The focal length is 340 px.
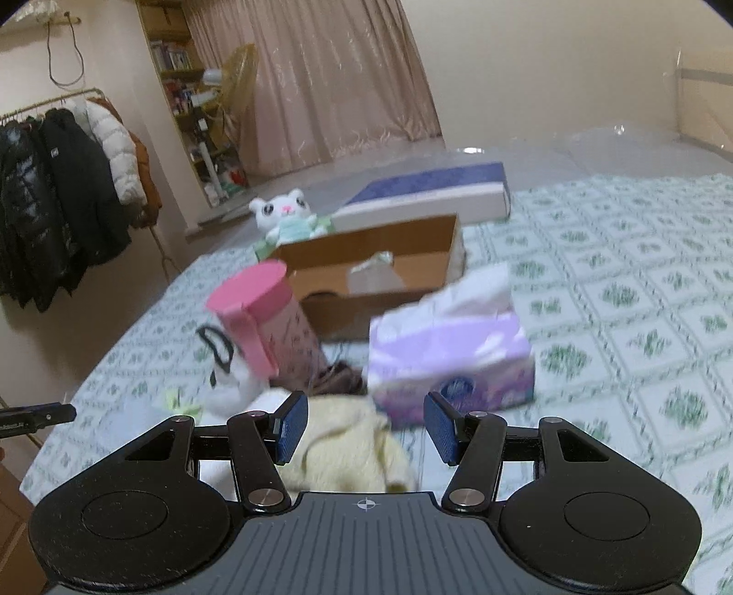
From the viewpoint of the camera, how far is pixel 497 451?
0.237ft

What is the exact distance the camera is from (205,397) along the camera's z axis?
413 millimetres

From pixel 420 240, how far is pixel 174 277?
1659 millimetres

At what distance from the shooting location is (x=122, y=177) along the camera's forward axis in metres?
0.951

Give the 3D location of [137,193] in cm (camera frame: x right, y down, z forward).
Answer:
(-86.4, -46.7, 102.7)

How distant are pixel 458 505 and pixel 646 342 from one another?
0.338 meters

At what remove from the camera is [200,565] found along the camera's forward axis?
3.7cm

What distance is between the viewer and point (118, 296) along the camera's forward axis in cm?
136.5

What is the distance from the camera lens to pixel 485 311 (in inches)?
10.83

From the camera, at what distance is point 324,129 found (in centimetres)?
200.5

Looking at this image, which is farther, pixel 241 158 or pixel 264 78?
pixel 241 158

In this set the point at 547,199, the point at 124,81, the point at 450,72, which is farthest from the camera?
the point at 124,81

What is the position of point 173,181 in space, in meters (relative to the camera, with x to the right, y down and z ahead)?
(-1.108, -0.779, 1.640)

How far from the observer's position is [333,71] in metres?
1.764

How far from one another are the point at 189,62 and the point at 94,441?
2610 millimetres

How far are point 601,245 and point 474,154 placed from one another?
2.693 ft

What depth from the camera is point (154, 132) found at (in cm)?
146.5

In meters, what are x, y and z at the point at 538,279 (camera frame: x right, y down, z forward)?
(0.223, -0.048, 0.402)

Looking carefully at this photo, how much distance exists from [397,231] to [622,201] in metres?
0.459

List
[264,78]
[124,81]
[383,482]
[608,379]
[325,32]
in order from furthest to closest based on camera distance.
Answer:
1. [264,78]
2. [325,32]
3. [124,81]
4. [608,379]
5. [383,482]

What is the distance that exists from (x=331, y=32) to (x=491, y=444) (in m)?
2.389

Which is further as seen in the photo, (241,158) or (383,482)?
(241,158)

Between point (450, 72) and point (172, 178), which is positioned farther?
point (172, 178)
